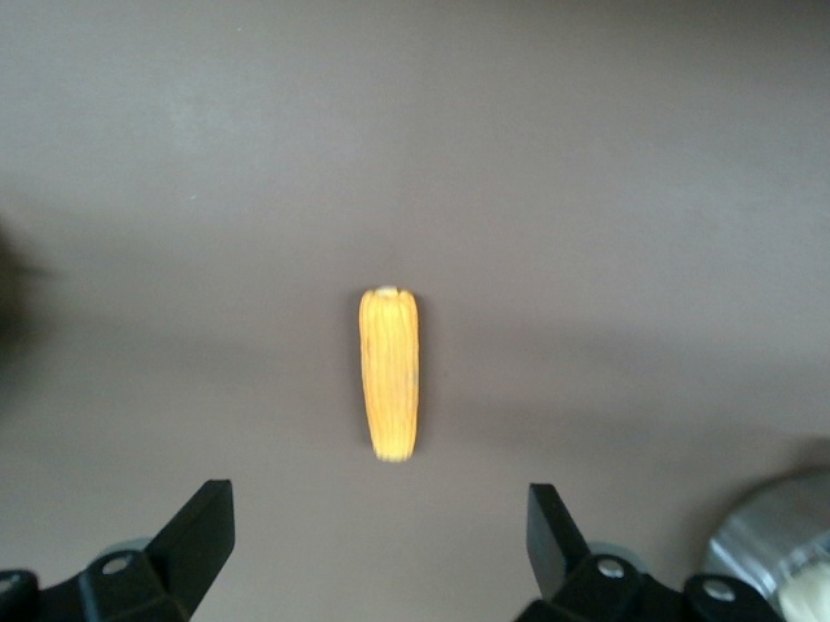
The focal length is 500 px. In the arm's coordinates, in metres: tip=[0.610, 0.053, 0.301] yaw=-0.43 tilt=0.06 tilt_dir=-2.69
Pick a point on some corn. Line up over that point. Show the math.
Corn: pixel (387, 318)
Spot straight below the gripper: (413, 332)
Offset right in the picture ≈ -0.021 m
Offset up in the picture ≈ 0.013 m
Picture right, in the arm's axes = (cos(yaw), sin(yaw)) = (cos(-0.43), sin(-0.43)) = (0.909, -0.417)
Picture up, in the arm's axes = (-sin(yaw), cos(yaw)) = (0.417, 0.909)
Move = offset right · picture right + offset up · picture up = -0.021 · (0.909, -0.417) + 0.013 · (0.417, 0.909) = (-0.014, 0.021) m
Target = tip + move = (0.610, 0.053) + (-0.014, 0.021) = (0.596, 0.074) m
Distance to move = √((-0.014)² + 0.021²) = 0.025 m
Lined up already (within 0.02 m)? 0.025 ≥ 0.02, so no
